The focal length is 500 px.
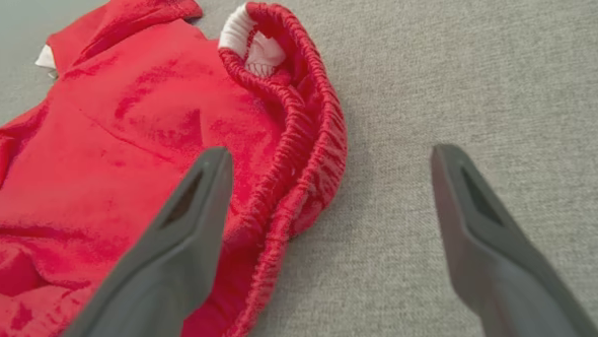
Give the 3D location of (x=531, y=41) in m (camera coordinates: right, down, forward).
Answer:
(0.096, -0.052, 0.199)

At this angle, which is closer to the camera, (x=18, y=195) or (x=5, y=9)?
(x=18, y=195)

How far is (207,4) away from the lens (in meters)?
0.355

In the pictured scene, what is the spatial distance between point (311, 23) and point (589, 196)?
17.1cm

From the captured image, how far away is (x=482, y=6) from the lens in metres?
0.225

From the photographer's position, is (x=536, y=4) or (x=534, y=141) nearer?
(x=534, y=141)

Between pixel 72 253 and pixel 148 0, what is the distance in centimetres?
17.6

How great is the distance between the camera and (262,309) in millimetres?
181

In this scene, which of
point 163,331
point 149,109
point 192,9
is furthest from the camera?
point 192,9

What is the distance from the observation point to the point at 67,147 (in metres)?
0.265

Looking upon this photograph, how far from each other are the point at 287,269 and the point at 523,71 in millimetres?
119

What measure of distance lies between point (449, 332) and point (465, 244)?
77 mm

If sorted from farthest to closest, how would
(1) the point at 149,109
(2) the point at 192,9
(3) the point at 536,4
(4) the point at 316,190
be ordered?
1. (2) the point at 192,9
2. (1) the point at 149,109
3. (3) the point at 536,4
4. (4) the point at 316,190

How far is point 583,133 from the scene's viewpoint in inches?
6.56

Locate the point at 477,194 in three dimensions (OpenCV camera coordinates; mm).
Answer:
(33, 5, 91)

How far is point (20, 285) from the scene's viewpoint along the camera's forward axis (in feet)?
0.701

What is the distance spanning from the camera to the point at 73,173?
25.2 centimetres

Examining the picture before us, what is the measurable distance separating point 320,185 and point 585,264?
0.083m

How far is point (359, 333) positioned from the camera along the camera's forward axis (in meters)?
0.162

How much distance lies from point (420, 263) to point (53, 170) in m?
0.196

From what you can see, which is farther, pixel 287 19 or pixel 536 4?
pixel 536 4

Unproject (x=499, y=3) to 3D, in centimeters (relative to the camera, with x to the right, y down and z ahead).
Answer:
(9.3, -7.6, 22.2)

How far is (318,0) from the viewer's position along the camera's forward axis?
0.289 metres
